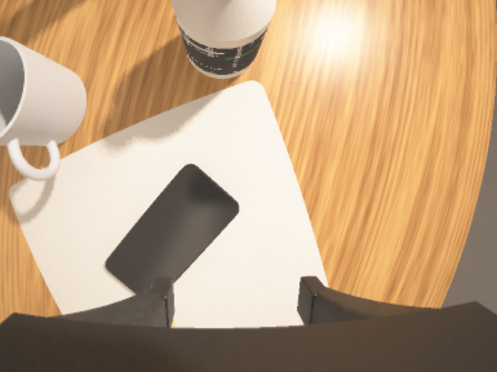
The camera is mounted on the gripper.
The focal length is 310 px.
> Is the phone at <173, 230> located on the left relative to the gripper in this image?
Yes
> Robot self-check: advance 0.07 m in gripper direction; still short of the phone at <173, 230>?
Yes
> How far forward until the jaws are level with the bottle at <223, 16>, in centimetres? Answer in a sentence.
Along where the gripper points, the separation between its tips and the bottle at <223, 16> is 6.1 cm.
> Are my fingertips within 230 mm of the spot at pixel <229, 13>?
Yes
